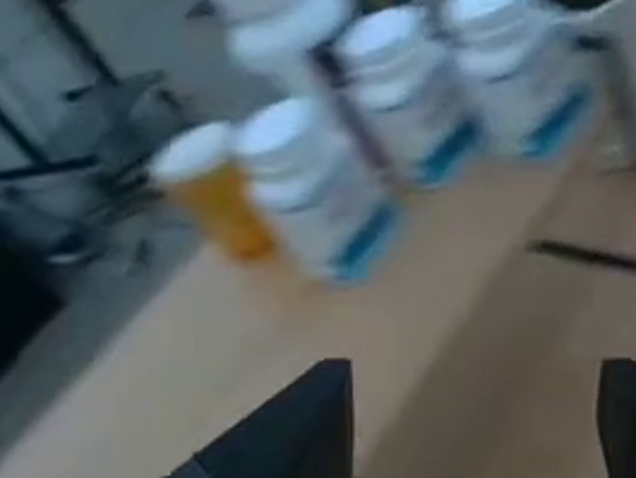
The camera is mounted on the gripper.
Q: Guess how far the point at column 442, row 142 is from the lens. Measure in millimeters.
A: I'd estimate 385 mm.
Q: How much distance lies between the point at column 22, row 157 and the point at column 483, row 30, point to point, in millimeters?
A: Best guess: 3227 mm.
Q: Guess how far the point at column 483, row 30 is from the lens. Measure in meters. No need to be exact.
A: Estimated at 0.34 m.
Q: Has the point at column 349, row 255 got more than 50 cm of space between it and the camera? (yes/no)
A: no
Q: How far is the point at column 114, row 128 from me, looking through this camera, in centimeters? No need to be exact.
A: I'd say 319 cm.
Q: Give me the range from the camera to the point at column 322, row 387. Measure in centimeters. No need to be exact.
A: Its depth is about 9 cm.
